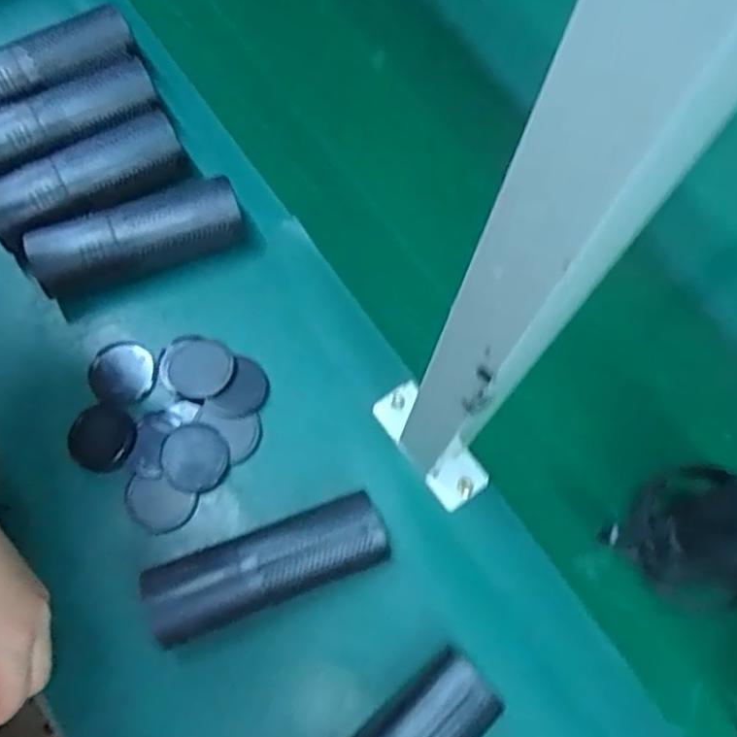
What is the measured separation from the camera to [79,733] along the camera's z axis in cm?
46.5

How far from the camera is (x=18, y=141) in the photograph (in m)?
0.583

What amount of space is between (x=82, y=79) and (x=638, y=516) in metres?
0.574

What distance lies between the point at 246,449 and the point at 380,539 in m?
0.129

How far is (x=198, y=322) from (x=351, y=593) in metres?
0.246

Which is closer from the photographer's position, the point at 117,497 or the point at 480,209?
the point at 117,497

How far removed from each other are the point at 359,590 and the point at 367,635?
1.24 inches

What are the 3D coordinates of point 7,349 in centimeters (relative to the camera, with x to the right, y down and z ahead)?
(-29.3, -1.6, 58.5)

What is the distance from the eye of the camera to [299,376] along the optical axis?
584 mm

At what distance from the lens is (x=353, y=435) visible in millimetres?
566

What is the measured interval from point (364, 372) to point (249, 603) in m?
0.200

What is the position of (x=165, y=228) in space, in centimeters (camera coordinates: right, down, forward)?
(-16.3, -11.2, 57.8)

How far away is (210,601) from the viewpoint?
47.1 centimetres

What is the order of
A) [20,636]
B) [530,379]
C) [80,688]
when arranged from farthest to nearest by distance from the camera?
1. [530,379]
2. [80,688]
3. [20,636]

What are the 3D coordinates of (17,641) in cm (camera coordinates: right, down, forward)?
(-18.8, 14.6, 38.7)

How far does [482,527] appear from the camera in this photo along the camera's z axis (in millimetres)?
546

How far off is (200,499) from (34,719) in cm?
78.6

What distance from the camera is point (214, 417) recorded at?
0.552 m

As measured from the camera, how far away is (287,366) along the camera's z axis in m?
0.586

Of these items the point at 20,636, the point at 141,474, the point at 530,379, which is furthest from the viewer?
the point at 530,379

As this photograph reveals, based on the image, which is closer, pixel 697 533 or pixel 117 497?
pixel 697 533

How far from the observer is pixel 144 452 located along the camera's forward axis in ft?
1.777

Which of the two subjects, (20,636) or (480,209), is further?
(480,209)
